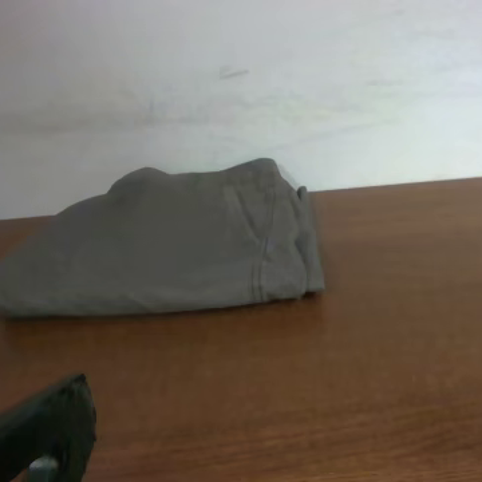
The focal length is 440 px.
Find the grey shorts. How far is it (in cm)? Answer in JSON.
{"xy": [157, 241], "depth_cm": 46.2}
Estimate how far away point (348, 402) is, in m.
0.307
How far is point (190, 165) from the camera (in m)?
0.603
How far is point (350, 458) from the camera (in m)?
0.271
